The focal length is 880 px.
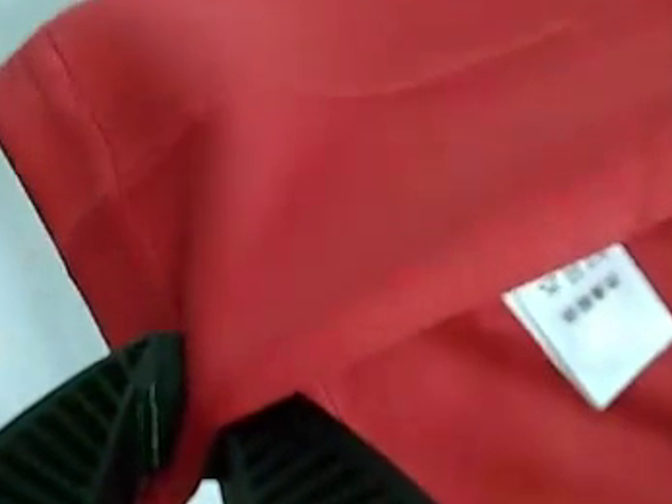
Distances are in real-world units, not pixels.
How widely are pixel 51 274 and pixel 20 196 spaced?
0.82 inches

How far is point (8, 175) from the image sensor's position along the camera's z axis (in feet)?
0.648

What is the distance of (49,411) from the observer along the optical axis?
10.7cm

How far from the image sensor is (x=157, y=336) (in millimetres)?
128

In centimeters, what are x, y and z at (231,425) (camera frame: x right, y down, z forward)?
(-1.4, 2.3, 11.8)

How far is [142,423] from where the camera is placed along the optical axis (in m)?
0.116

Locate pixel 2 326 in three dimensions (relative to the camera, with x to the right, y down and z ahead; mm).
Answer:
(-83, 19, 213)

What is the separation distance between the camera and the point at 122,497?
0.356 feet

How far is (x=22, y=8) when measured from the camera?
7.23 inches

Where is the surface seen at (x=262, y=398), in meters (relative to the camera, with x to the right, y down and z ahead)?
(-0.010, 0.020, 0.123)

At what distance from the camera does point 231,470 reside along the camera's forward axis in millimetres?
108

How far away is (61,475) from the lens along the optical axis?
9.7 centimetres

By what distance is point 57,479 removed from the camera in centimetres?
9.6
